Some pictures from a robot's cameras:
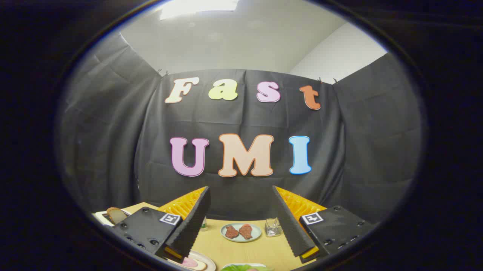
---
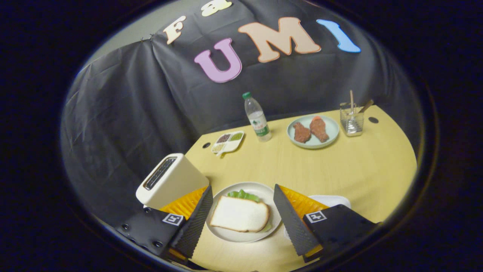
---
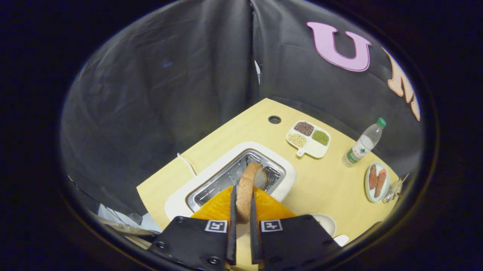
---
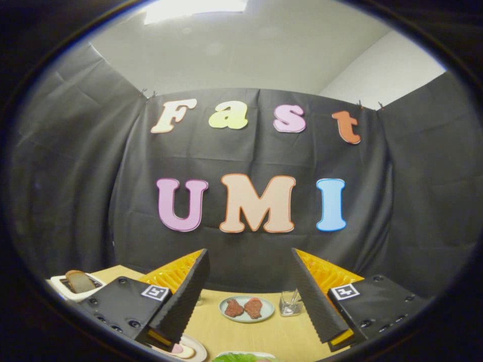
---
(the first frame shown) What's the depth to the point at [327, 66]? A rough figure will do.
The point at [327, 66] sits 1019 mm from the camera.

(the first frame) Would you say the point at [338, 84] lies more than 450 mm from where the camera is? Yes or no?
yes

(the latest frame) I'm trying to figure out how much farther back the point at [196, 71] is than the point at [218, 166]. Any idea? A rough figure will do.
Depth-wise, the point at [196, 71] exceeds the point at [218, 166] by 814 mm.

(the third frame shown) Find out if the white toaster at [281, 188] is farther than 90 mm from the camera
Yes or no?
yes

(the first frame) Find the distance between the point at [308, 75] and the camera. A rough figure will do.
The camera sees the point at [308, 75] at a depth of 1455 mm.

